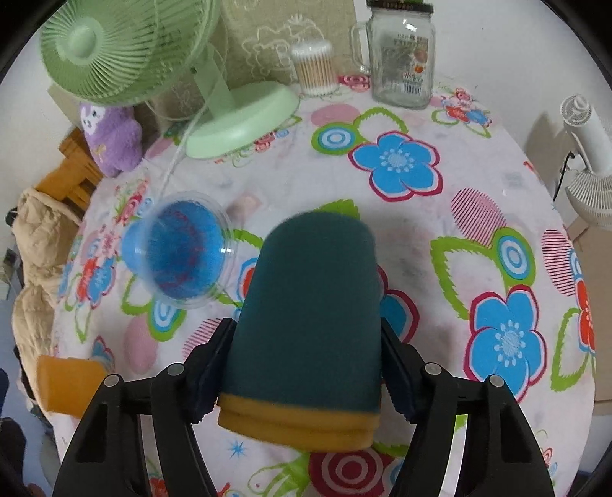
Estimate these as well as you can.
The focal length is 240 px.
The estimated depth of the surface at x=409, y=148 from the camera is 0.192m.
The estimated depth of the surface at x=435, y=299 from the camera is 0.133m.
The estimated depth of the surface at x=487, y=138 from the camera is 0.180m.
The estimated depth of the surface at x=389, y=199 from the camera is 0.172m.
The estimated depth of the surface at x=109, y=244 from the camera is 0.241m.
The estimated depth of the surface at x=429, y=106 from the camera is 0.219m.
